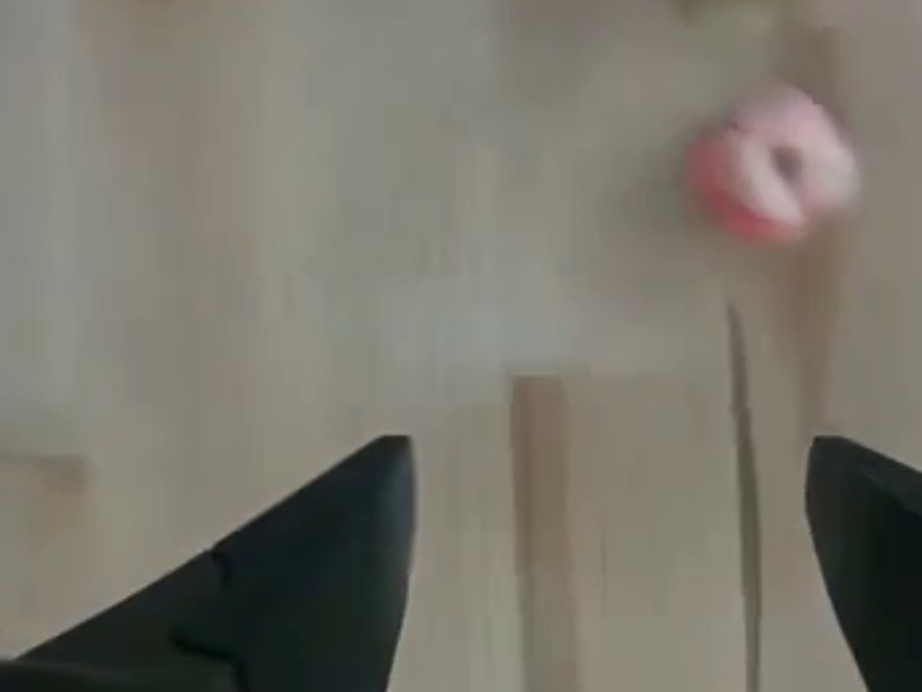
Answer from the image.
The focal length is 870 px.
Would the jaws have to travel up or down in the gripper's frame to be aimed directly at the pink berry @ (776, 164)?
up
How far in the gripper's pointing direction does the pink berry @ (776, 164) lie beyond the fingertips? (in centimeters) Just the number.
5.1
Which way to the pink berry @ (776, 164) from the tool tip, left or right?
right
